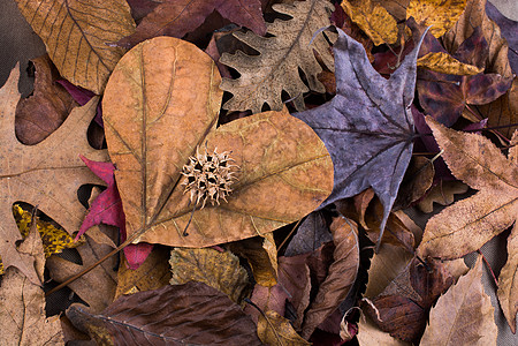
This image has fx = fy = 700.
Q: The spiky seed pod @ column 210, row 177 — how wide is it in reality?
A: 3.2 centimeters
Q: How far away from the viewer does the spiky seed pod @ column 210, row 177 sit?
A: 36.6 centimeters
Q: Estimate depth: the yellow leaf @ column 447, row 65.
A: 40.0 centimeters
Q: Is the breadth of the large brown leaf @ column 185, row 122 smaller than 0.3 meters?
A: yes
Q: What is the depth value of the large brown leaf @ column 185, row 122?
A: 38.2 centimeters
